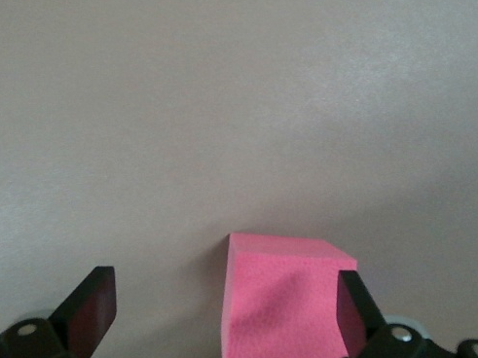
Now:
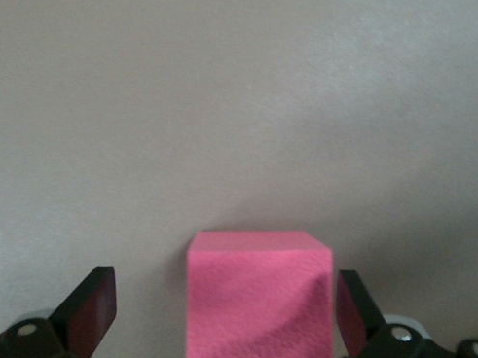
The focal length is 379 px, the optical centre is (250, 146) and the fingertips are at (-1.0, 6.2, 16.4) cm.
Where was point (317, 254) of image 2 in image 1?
[345, 262]
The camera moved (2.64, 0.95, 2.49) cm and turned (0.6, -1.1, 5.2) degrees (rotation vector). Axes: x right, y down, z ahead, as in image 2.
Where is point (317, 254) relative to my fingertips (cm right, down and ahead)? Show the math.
Same point in image 1: (345, 262)
Lens distortion: small
With the camera's turn undone = (345, 262) rotated by (-0.6, 1.1, -5.2) degrees = (363, 257)
Shift in x = 363 - 317 = 46 px
Pixels from centre = 363 - 250 = 113 px
Depth = (focal length * move right - pixels from centre * move ahead) / shift = (379 * 2.64 - 113 * 2.49) / 46 = (1000.56 - 281.37) / 46 = 719.19 / 46 = 15.6 cm
Right of the camera = (x - centre x) * depth / focal length = (317 - 250) * 15.6 / 379 = 2.8 cm
Down from the camera = (y - centre y) * depth / focal length = (254 - 146) * 15.6 / 379 = 4.4 cm
From the fingertips = (right, down, depth) - fingertips = (2.8, 4.4, 15.6) - (-1.0, 6.2, 16.4) = (3.8, -1.8, -0.8) cm
Is that point where the fingertips would close? maybe
